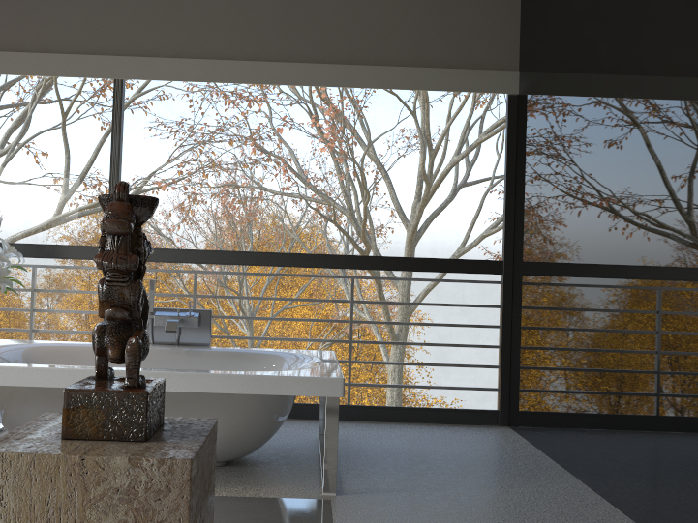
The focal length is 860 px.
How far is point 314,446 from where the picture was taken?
4751mm

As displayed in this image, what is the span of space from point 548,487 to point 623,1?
7.28 ft

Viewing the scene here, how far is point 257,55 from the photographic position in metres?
5.60

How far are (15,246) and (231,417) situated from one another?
2.42 meters

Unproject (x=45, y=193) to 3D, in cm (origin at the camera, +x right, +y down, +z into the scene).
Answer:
(-266, -59, 741)

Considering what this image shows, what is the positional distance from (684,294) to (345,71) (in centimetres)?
310

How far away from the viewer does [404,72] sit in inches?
222

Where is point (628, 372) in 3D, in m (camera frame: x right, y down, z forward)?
(1.16, 0.46, 3.62)

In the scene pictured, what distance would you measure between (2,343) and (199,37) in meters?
2.33

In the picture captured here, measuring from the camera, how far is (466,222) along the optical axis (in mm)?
7646

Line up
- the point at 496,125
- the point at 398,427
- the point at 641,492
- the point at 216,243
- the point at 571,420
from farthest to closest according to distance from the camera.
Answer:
the point at 216,243 → the point at 496,125 → the point at 398,427 → the point at 571,420 → the point at 641,492

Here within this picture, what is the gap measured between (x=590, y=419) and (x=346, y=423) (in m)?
1.86

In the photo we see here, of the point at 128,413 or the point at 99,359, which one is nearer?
the point at 128,413

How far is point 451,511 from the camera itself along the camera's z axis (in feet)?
11.6

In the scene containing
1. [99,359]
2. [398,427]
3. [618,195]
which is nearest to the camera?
[99,359]

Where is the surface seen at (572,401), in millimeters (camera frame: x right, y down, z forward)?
(1113, 699, 4344)

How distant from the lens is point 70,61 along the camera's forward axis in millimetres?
5522

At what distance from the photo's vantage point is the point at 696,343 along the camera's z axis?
9.87 ft

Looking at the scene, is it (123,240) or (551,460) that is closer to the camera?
(123,240)

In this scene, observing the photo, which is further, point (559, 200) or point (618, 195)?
point (559, 200)

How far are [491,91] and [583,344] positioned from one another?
83.0 inches

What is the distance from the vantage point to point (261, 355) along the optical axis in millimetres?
4821

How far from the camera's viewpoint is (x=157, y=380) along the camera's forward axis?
1.35 metres
